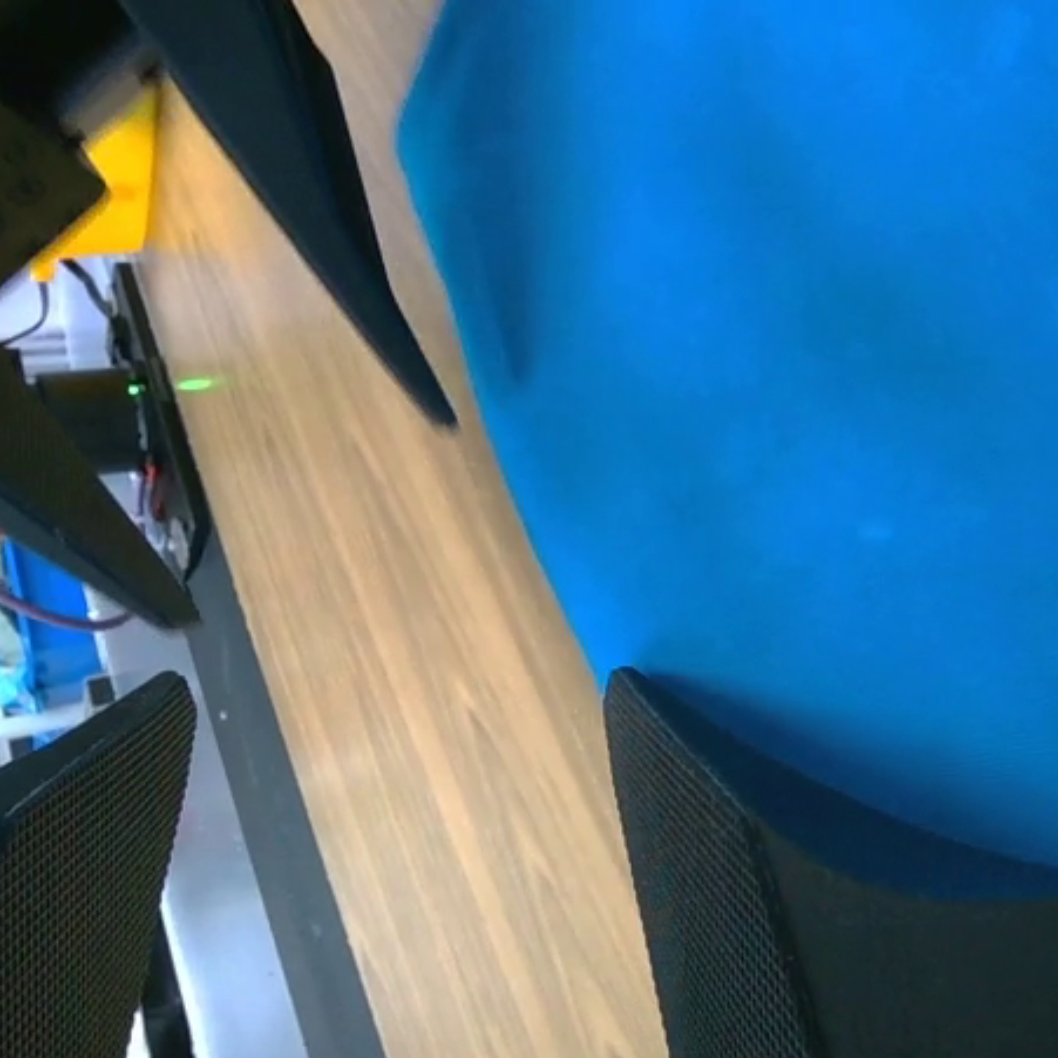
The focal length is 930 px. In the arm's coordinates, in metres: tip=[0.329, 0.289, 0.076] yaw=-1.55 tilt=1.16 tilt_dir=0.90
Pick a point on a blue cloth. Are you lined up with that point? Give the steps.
Blue cloth: pixel (808, 275)
Going straight down, the gripper lands at: (602, 644)
Offset right in the image ~ 0.039 m
Offset up in the image ~ 0.061 m
Image right, in the arm's axes = (cos(yaw), sin(yaw)) = (cos(-1.55), sin(-1.55)) = (0.021, -1.000)
Image up, in the arm's axes = (-sin(yaw), cos(yaw)) = (1.000, 0.021)
Move = offset right * image right + offset up * image up = 0.039 * (0.021, -1.000) + 0.061 * (1.000, 0.021) = (0.062, -0.038) m
Target = tip + move = (0.329, 0.289) + (0.062, -0.038) = (0.391, 0.251) m
Length of the move = sqrt(0.062**2 + (-0.038)**2) = 0.073 m
Lined up (within 0.02 m)? 0.073 >= 0.02, so no
